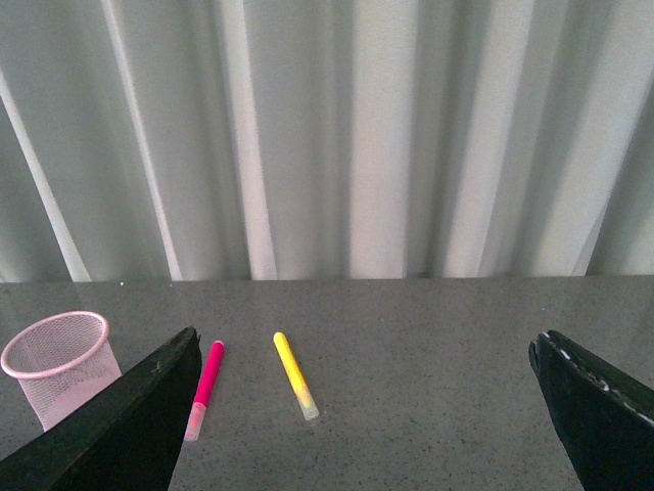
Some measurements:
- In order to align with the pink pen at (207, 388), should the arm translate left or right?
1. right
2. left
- 2
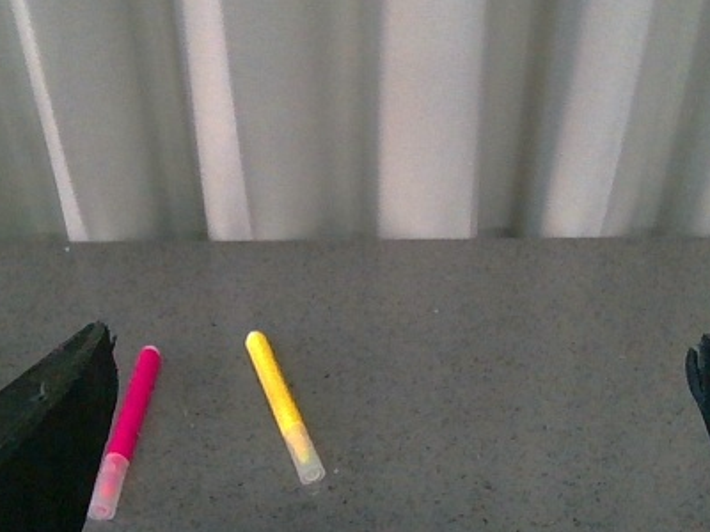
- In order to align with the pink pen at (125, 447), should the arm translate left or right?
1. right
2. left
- 2
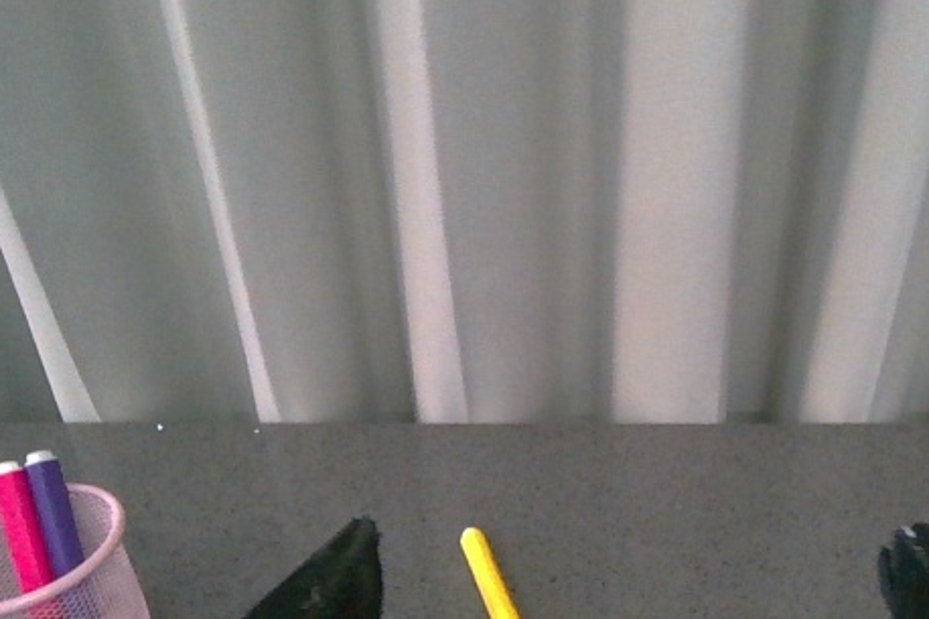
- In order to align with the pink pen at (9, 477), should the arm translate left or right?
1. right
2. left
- 2
